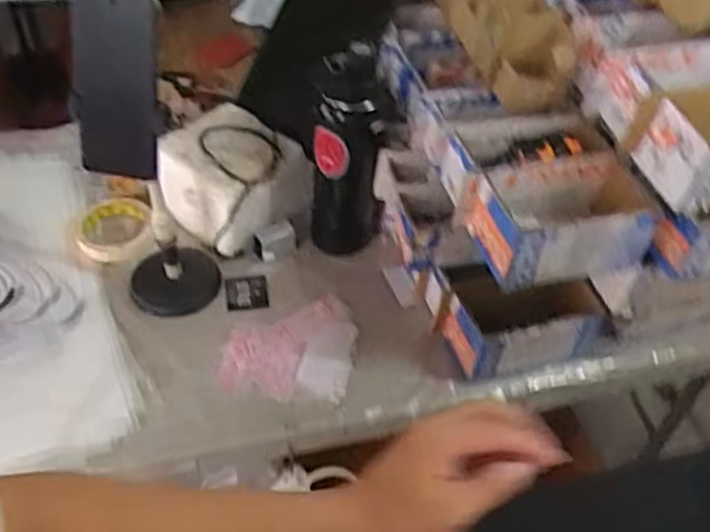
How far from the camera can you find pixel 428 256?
0.834 m

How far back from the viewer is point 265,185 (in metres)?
0.930

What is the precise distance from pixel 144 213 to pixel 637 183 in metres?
0.614

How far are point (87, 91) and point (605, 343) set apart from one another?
2.199 ft

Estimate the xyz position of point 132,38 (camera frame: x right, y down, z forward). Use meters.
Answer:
(-0.207, -0.212, 0.692)

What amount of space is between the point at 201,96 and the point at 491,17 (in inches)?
21.95

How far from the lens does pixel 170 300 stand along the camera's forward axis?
907 millimetres

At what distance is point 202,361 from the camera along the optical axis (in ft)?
2.788

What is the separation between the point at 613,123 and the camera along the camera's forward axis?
799mm

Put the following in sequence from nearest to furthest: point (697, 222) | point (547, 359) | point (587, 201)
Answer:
1. point (697, 222)
2. point (587, 201)
3. point (547, 359)

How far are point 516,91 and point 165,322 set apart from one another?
489 mm

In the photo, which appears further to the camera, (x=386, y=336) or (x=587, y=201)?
(x=386, y=336)

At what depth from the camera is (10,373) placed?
0.814m

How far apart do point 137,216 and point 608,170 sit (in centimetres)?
59.6

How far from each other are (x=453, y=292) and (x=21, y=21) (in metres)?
1.740

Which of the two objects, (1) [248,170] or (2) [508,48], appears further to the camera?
(1) [248,170]

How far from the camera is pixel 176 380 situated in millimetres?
832

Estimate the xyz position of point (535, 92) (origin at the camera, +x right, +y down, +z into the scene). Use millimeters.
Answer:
(193, -186, 797)

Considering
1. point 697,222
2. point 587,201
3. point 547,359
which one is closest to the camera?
point 697,222

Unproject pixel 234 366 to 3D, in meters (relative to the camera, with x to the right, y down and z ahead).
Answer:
(-0.138, 0.116, 0.849)

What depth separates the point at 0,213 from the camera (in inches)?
39.74

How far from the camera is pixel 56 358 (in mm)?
833

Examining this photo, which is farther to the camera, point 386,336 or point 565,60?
point 386,336
